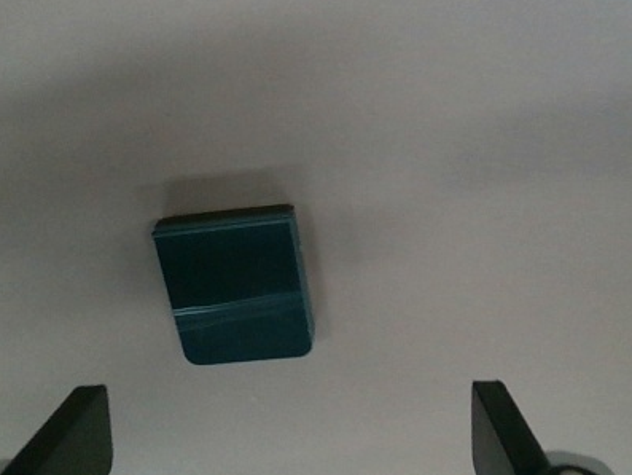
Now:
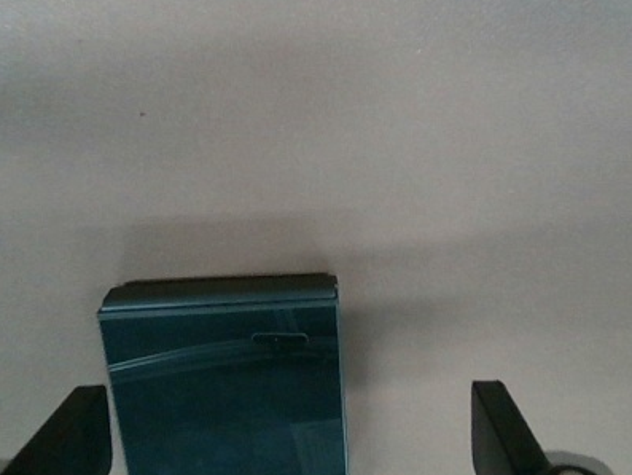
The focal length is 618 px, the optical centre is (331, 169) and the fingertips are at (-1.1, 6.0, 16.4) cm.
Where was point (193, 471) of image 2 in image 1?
[216, 327]
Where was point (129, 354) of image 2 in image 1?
[173, 257]
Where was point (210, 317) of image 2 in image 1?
[217, 232]
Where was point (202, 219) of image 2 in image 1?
[211, 175]
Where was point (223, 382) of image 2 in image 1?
[230, 271]
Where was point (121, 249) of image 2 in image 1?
[164, 196]
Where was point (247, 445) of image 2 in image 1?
[247, 310]
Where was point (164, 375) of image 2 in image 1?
[195, 269]
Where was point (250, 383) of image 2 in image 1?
[246, 271]
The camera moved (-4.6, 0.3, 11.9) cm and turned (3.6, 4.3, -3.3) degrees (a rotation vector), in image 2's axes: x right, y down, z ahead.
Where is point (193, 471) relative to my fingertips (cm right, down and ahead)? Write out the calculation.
Match in image 1: (216, 327)
Lens distortion: small
Corrected for the turn = (216, 327) rotated by (-3.6, -4.3, 3.3) degrees = (154, 364)
Disparity in y = 364 - 471 = -107 px
Pixels from centre = 364 - 169 = 195 px
Depth = (focal length * move down - pixels from centre * move ahead) / disparity = (618 * 0.3 - 195 * 11.9) / (-107) = (185.4 - 2320.5) / (-107) = -2135.1 / (-107) = 20.0 cm
Right of the camera = (x - centre x) * depth / focal length = (193 - 331) * 20.0 / 618 = -4.5 cm
Down from the camera = (y - centre y) * depth / focal length = (471 - 169) * 20.0 / 618 = 9.8 cm
From the fingertips = (right, down, depth) - fingertips = (-4.5, 9.8, 20.0) - (-1.1, 6.0, 16.4) = (-3.4, 3.8, 3.6) cm
Between the fingers? no
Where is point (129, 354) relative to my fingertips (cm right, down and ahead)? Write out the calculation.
Match in image 1: (173, 257)
Lens distortion: small
Corrected for the turn = (173, 257) rotated by (-3.6, -4.3, 3.3) degrees = (114, 289)
Disparity in y = 289 - 354 = -65 px
Pixels from centre = 289 - 169 = 120 px
Depth = (focal length * move down - pixels from centre * move ahead) / disparity = (618 * 0.3 - 120 * 11.9) / (-65) = (185.4 - 1428) / (-65) = -1242.6 / (-65) = 19.1 cm
Right of the camera = (x - centre x) * depth / focal length = (129 - 331) * 19.1 / 618 = -6.2 cm
Down from the camera = (y - centre y) * depth / focal length = (354 - 169) * 19.1 / 618 = 5.7 cm
From the fingertips = (right, down, depth) - fingertips = (-6.2, 5.7, 19.1) - (-1.1, 6.0, 16.4) = (-5.1, -0.3, 2.7) cm
Between the fingers? no
